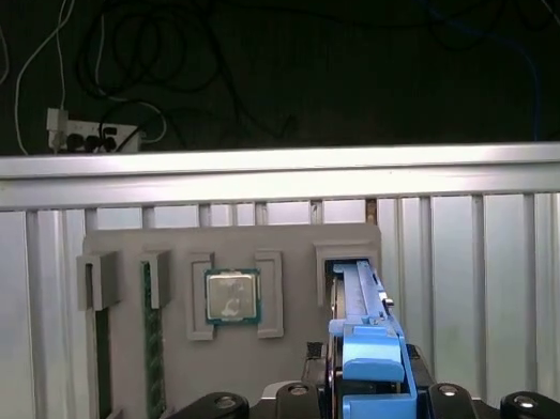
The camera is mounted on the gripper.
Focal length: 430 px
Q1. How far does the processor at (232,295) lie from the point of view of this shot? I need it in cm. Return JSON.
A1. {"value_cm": 28.4}

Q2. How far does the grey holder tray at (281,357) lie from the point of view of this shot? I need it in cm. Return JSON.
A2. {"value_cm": 29.7}

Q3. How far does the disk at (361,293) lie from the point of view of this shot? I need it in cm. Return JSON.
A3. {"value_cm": 19.4}

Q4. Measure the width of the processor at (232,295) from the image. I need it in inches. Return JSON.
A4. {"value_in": 1.5}

